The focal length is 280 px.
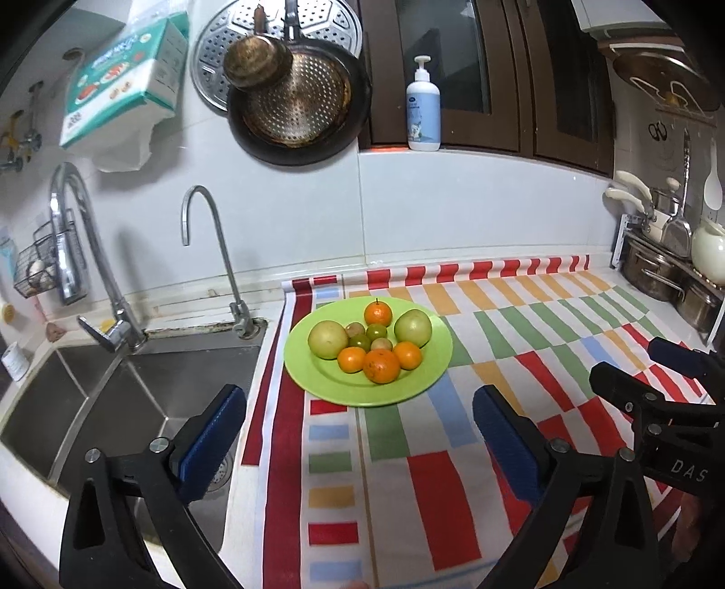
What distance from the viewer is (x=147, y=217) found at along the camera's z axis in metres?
0.408

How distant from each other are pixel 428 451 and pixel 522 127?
2.129 ft

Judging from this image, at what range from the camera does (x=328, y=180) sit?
1.406 feet

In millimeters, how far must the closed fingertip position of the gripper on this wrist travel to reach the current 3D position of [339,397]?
166

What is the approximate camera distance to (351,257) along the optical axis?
50.7 cm

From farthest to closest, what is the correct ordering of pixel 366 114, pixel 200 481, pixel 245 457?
pixel 366 114 > pixel 245 457 > pixel 200 481

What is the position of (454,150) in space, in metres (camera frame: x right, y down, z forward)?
(0.187, -0.308, 0.460)

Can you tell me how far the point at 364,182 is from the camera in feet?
1.433

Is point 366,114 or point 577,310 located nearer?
point 366,114

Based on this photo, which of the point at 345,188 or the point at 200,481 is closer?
the point at 200,481

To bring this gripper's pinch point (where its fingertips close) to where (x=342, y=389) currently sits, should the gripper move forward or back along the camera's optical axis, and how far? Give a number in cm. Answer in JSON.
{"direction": "forward", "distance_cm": 16.7}

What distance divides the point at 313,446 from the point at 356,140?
0.441m

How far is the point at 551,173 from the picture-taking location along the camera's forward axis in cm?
43.8

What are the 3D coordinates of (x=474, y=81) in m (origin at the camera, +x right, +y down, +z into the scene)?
(0.241, -0.474, 0.399)

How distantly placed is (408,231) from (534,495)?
481 mm

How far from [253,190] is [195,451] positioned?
45.2 centimetres

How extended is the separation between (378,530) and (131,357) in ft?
1.746

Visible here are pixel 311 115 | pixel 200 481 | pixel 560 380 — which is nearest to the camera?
pixel 200 481

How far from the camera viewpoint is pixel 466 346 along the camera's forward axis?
14.27 inches

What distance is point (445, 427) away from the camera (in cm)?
25.8

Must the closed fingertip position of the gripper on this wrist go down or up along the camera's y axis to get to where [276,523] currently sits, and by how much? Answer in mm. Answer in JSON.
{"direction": "down", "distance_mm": 151}

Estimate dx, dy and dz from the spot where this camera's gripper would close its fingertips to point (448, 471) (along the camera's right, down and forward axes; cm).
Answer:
(8.2, 11.5, 8.4)

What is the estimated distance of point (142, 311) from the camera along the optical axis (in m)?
0.494

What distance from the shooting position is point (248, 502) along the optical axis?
194mm

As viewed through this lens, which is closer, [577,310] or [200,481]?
[200,481]

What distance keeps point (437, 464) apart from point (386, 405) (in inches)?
3.53

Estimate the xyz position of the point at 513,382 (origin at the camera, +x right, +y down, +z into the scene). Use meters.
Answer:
(0.189, 0.091, 0.295)
